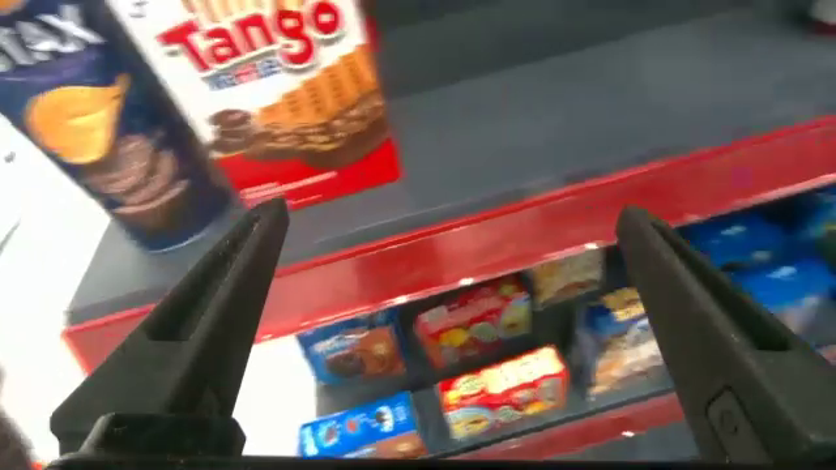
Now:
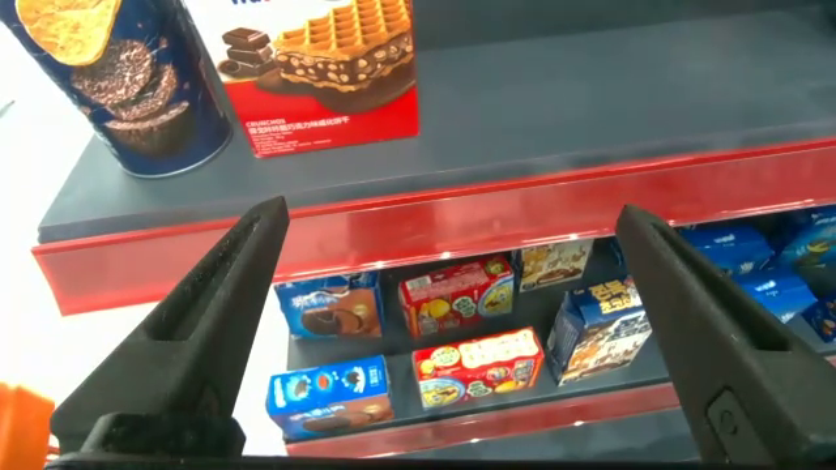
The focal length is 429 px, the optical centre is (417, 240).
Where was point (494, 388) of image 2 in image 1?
[523, 411]
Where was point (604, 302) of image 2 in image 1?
[618, 310]
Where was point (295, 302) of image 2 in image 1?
[317, 347]
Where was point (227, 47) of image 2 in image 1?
[216, 127]
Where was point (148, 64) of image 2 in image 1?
[149, 152]
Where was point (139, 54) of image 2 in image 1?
[140, 145]
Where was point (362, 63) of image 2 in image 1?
[338, 123]
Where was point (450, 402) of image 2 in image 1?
[481, 431]
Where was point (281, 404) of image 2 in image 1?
[313, 451]
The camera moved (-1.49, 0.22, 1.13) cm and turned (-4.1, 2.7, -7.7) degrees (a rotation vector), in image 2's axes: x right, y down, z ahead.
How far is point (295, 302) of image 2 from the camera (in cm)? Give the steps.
In image 1: (317, 347)
Lens distortion: small
With the camera's turn undone = (317, 347) rotated by (4.1, -2.7, 7.7) degrees = (286, 301)
Disparity in x = 286 − 295 = -9 px, too small to triangulate
Depth by eye ≈ 50.3 cm
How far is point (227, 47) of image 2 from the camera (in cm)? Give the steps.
In image 1: (216, 127)
Lens distortion: small
With the camera's turn undone = (216, 127) rotated by (4.1, -2.7, 7.7) degrees = (206, 62)
Disparity in x = 206 − 227 = -21 px
Pixels from centre = 206 − 417 = -211 px
Depth = (focal length × move right − pixels from centre × move ahead) ÷ disparity = (429 × (-1.49) − (-211) × 1.13) ÷ (-21) = (-639.21 − (-238.43)) ÷ (-21) = -400.78 ÷ (-21) = 19.1 cm
